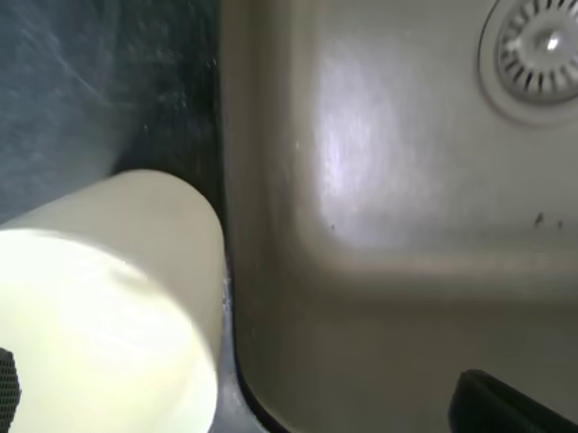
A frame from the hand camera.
Judging by eye, the drain at 552,37 is 330 millimeters from the camera.
Judging by eye, the sink at 416,223 is 371 millimeters from the camera.
Judging by eye, the spot at 47,149 is 163 millimeters from the camera.
Judging by eye, the spot at 485,419 is 91 millimeters from the camera.
Judging by eye, the spot at 351,421 is 270 millimeters from the camera.
Judging by eye, the spot at 335,268 is 376 millimeters from the camera.
